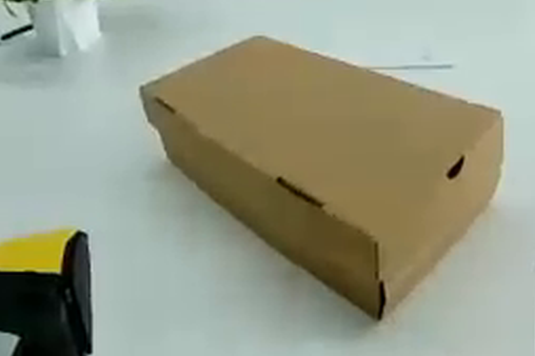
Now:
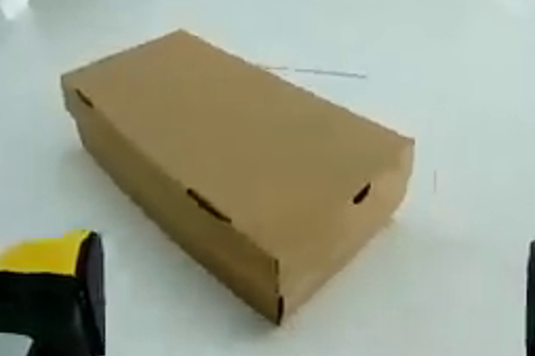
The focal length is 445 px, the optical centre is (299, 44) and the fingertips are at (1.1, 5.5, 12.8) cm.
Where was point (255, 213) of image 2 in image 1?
[348, 196]
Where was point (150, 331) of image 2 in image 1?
[239, 334]
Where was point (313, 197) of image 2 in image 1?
[405, 176]
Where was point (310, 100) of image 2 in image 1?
[392, 83]
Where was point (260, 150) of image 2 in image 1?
[347, 135]
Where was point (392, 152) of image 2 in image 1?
[481, 125]
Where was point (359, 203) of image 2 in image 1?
[453, 178]
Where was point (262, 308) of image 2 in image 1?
[361, 302]
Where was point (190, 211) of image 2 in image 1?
[281, 203]
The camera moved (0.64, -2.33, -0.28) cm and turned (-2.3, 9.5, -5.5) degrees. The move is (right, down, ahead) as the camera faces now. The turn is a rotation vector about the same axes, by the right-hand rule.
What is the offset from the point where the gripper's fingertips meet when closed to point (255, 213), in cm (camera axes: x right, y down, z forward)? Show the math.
Same point in image 1: (348, 196)
Lens distortion: too large to triangulate
Depth ≈ 25.7 cm
Right of the camera ≈ -2.7 cm
Down from the camera ≈ 10.4 cm
From the fingertips = (right, down, depth) - fingertips = (-2.7, 10.4, 25.7) - (1.1, 5.5, 12.8) = (-3.8, 4.9, 12.9) cm
Would closing now pinch that exact spot? no
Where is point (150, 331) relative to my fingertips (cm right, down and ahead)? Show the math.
Same point in image 1: (239, 334)
Lens distortion: too large to triangulate
Depth ≈ 25.4 cm
Right of the camera ≈ -10.5 cm
Down from the camera ≈ 20.4 cm
From the fingertips = (right, down, depth) - fingertips = (-10.5, 20.4, 25.4) - (1.1, 5.5, 12.8) = (-11.6, 14.9, 12.6) cm
Would closing now pinch that exact spot? no
